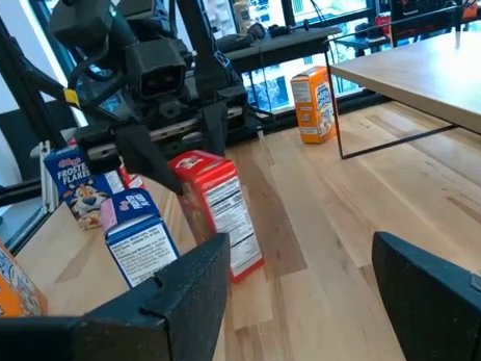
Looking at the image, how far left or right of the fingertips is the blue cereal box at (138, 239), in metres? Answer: 0.104 metres left
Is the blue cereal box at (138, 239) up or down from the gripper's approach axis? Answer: down
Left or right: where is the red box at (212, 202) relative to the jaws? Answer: left
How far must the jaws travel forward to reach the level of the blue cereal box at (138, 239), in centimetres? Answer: roughly 11.0 centimetres
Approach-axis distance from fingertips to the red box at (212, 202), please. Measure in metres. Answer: roughly 0.174 metres
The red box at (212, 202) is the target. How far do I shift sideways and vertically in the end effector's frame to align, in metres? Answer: 0.064 metres left / 0.059 metres down
